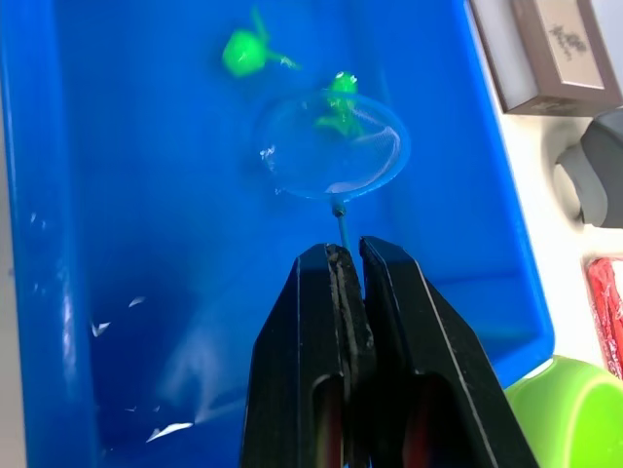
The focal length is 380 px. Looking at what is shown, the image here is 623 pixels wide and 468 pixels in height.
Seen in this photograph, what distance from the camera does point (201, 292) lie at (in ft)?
0.517

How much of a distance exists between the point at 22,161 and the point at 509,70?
1.276 feet

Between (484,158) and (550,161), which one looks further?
(550,161)

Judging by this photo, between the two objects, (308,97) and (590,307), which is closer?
(308,97)

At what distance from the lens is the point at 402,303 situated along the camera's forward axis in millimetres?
64

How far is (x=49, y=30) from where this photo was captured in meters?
0.082

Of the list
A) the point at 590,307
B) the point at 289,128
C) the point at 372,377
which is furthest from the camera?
the point at 590,307

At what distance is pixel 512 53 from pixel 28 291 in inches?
16.00

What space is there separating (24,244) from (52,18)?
52 mm

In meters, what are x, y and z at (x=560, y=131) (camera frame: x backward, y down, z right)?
(-0.406, -0.107, 0.268)

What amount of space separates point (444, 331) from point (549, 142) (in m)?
0.413

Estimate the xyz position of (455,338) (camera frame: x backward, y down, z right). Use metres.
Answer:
(-0.061, 0.017, 0.023)

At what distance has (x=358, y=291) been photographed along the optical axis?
7.3 centimetres

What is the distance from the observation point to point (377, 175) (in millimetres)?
168

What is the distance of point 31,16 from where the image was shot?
80 mm

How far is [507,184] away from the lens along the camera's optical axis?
18.7 centimetres

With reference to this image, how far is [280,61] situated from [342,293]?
169 millimetres

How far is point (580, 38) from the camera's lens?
37.5 centimetres

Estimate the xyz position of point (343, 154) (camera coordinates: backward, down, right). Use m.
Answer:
(-0.179, -0.036, 0.015)

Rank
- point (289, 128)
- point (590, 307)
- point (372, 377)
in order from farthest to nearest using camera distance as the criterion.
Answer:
point (590, 307), point (289, 128), point (372, 377)

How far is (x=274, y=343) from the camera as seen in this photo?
0.061m

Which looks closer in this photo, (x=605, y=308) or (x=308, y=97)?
(x=308, y=97)

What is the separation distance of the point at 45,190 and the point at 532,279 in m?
0.195
